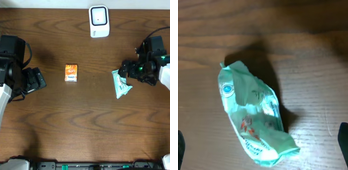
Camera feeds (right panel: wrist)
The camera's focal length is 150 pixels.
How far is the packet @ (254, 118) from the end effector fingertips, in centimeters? around 5.2 cm
